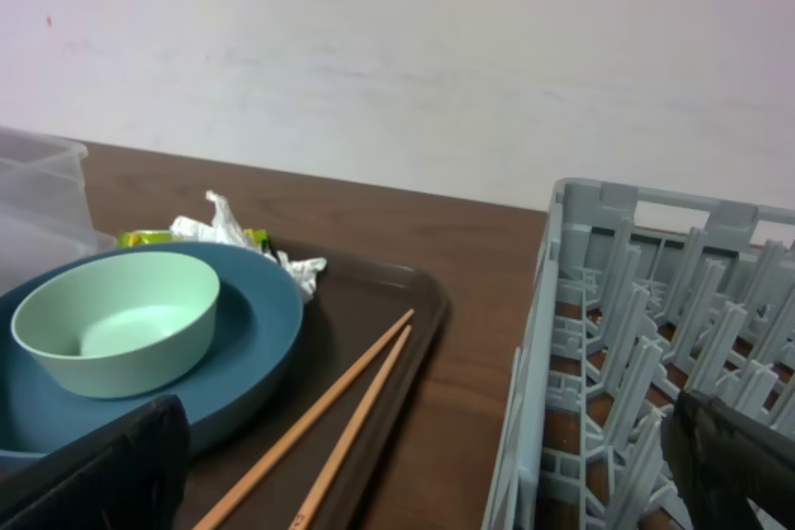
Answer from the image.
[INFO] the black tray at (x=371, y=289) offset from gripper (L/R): left 4.4 cm
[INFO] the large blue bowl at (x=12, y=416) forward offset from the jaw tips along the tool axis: 14.2 cm
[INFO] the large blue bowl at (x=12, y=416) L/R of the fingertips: left
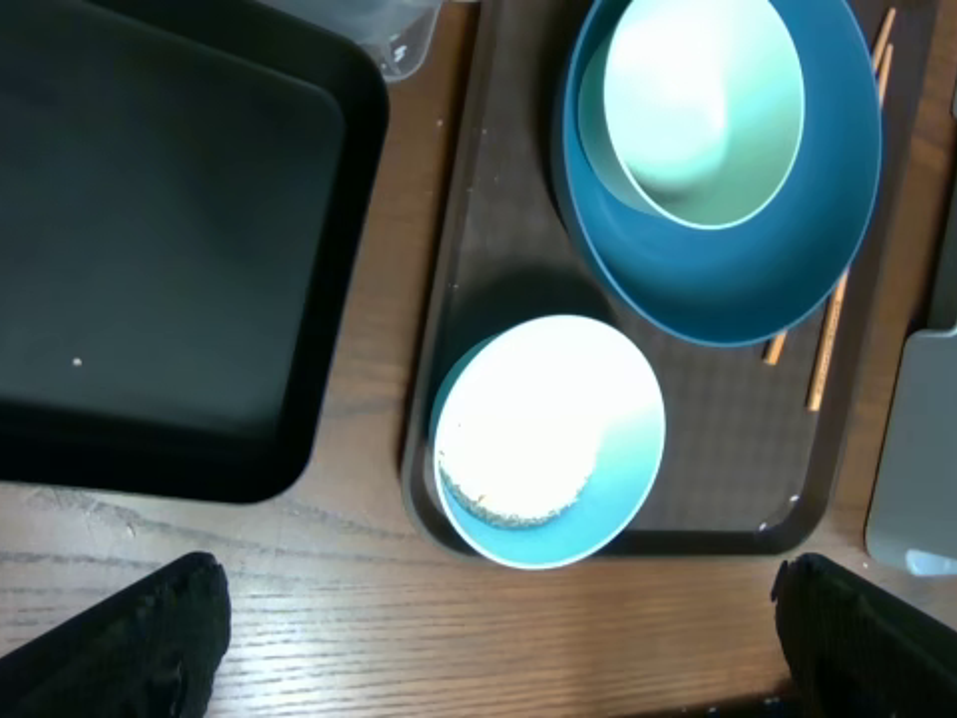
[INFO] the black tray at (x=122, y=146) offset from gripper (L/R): left 14.9 cm
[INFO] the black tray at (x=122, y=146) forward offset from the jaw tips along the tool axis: 19.3 cm
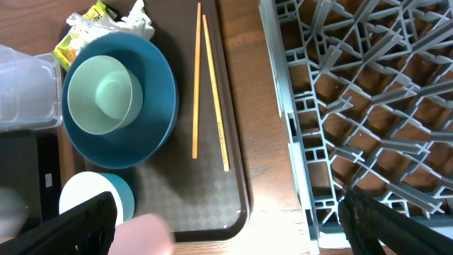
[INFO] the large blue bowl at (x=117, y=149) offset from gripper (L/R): left 17.7 cm
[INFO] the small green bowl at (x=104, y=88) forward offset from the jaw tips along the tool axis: 30.5 cm
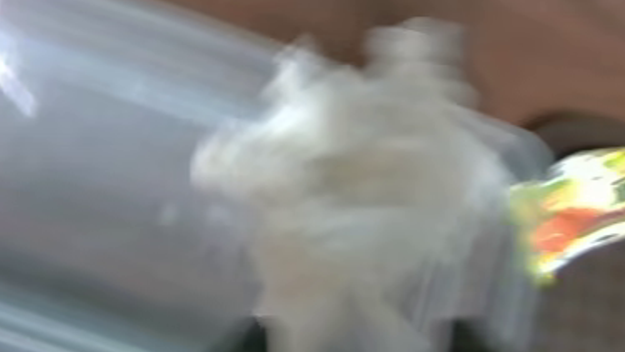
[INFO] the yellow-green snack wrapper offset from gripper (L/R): right 15.2 cm
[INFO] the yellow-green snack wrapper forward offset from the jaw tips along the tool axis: 19.7 cm
